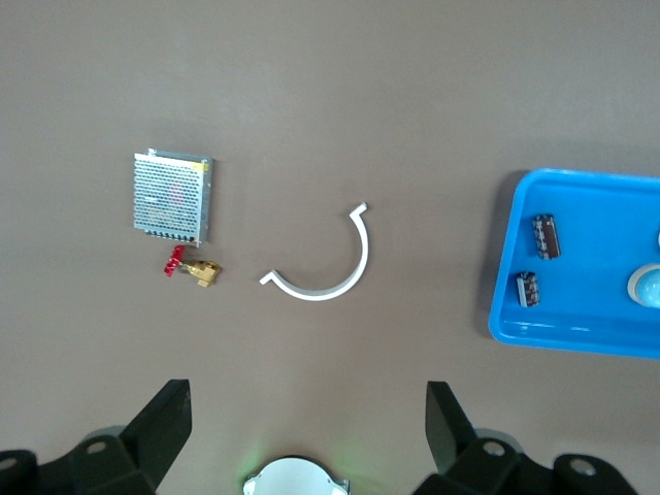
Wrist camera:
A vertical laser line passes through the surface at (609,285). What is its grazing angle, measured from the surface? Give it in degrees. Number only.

90

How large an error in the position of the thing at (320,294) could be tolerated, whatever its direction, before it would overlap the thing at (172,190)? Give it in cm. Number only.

10.1

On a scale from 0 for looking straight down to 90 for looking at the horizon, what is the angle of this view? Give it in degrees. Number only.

15

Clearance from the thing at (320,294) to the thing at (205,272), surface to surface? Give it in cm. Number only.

6.6

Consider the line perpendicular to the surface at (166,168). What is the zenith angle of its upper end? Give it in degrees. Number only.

3

